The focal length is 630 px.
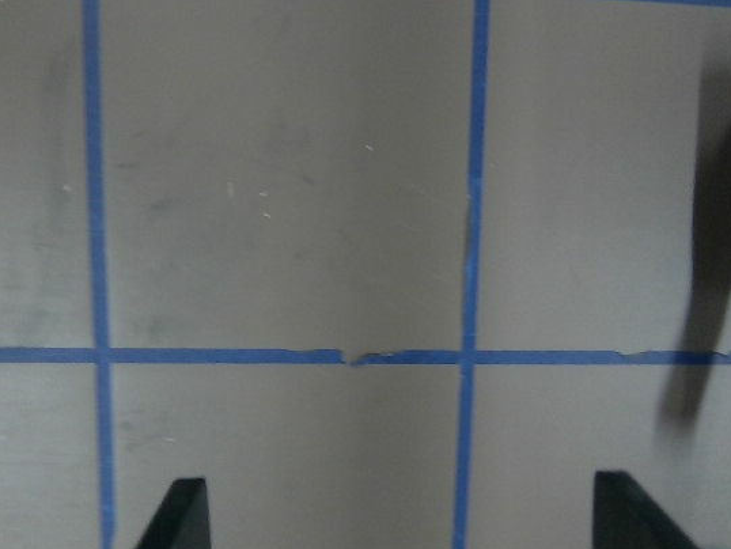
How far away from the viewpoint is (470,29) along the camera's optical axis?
15.44 inches

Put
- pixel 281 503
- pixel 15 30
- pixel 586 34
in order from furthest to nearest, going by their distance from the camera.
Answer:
1. pixel 281 503
2. pixel 586 34
3. pixel 15 30

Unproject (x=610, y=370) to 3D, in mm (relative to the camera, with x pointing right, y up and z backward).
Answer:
(168, -66, -439)

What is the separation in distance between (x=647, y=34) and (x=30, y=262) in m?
0.415

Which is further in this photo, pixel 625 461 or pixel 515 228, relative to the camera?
pixel 625 461

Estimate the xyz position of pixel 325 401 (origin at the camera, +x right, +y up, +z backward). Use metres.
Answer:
(-0.027, -0.084, -0.420)

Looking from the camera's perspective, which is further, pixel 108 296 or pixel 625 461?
pixel 625 461

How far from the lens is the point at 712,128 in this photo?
0.420 metres

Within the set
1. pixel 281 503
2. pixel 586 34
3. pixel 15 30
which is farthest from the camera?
pixel 281 503

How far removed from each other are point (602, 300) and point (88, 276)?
33.6 cm

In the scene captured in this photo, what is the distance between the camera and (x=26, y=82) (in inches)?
14.49

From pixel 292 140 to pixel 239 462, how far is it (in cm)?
21.4

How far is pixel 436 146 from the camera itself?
1.317ft

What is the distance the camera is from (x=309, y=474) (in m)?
0.427

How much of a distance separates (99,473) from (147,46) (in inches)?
10.76

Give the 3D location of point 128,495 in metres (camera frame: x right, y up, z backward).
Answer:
(-0.157, -0.146, -0.415)

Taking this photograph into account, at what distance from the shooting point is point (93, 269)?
0.390m

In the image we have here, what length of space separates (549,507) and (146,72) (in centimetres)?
39.5

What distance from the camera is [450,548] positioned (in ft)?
1.465

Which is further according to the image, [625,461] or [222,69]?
[625,461]

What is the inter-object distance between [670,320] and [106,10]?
41.5 centimetres

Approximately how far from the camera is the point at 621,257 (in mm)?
427

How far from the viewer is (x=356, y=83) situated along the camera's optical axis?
39.0 centimetres
